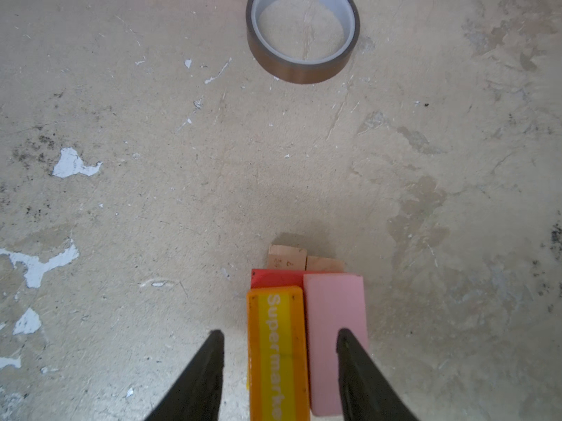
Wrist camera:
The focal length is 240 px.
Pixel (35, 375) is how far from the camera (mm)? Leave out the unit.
140
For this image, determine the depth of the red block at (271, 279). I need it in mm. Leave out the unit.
135
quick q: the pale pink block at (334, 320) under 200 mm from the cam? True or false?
True
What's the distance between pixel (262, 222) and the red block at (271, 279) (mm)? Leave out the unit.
46
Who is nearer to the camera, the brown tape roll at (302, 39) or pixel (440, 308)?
pixel (440, 308)
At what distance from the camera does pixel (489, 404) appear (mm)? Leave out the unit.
161
